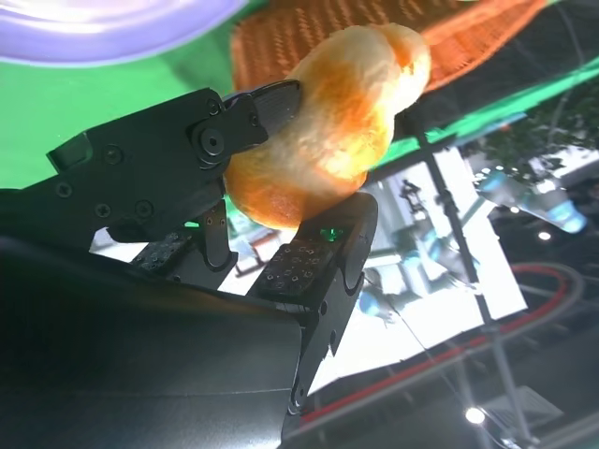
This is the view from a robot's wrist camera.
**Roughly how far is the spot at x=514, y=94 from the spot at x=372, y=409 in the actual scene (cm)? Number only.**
386.8

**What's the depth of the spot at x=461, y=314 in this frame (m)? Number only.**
1.958

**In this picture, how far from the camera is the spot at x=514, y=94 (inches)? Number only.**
35.0

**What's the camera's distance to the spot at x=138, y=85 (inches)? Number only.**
12.7

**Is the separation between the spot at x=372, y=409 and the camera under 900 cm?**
yep

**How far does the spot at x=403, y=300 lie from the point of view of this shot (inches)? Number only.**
67.8

